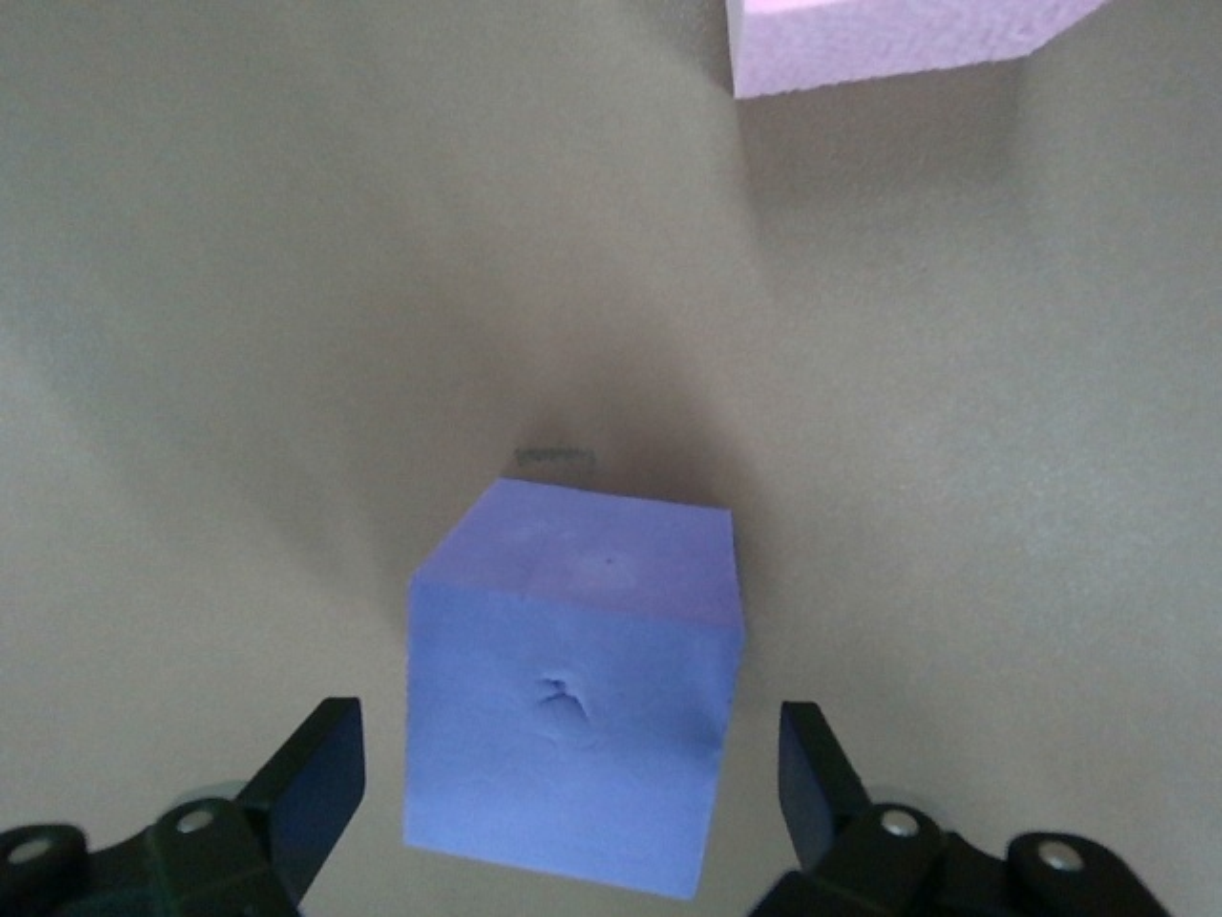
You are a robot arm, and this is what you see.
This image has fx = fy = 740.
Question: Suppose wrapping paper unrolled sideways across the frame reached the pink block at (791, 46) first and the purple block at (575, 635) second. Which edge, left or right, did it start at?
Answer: Right.

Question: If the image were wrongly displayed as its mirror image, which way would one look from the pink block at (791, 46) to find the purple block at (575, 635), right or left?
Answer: Right.

